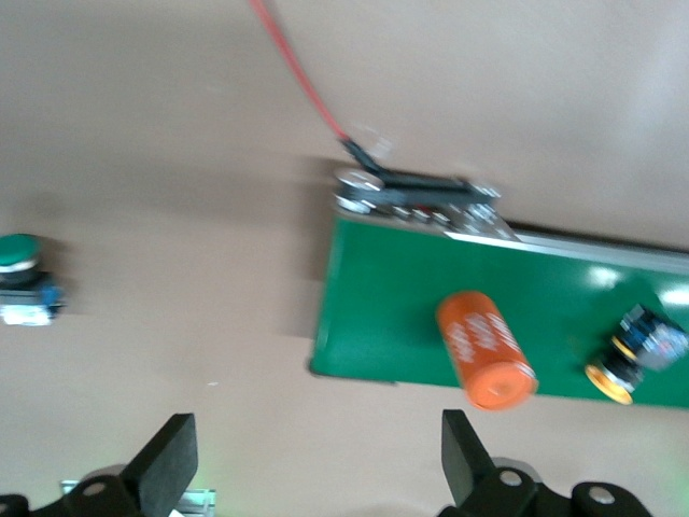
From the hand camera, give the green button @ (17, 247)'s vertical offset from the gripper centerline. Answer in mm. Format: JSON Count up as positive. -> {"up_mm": 60}
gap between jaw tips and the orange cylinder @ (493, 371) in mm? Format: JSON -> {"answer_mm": 153}
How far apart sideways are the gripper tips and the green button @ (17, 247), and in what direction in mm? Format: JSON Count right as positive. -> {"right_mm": -261}
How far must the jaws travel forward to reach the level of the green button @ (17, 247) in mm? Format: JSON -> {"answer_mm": 180}
